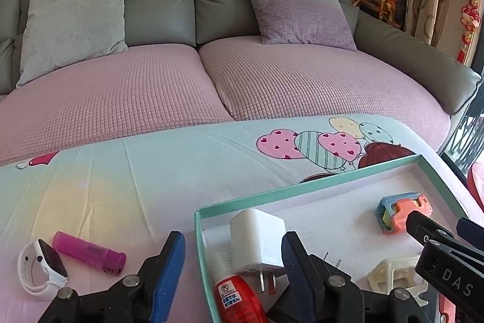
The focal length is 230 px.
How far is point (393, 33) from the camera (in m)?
0.685
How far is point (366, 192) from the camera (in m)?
0.218
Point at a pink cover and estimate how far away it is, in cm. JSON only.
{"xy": [158, 89], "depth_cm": 39.3}
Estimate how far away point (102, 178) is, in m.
0.227
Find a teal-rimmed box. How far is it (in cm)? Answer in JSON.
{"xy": [200, 243], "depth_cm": 16.0}
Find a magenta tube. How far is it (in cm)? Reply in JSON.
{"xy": [88, 252], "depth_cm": 16.3}
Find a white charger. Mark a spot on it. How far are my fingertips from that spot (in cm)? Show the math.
Where the fingertips would meet: at (231, 238), depth ≈ 13.1 cm
White charger: at (257, 243), depth ≈ 15.8 cm
Ahead = object depth - fingertip depth = 15.8 - 13.1 = 2.7 cm
Right of the fingertips ≈ 1.9 cm
Down from the fingertips ≈ 1.1 cm
Distance = sqrt(ahead^2 + right^2 + down^2) = sqrt(2.7^2 + 1.9^2 + 1.1^2) = 3.5 cm
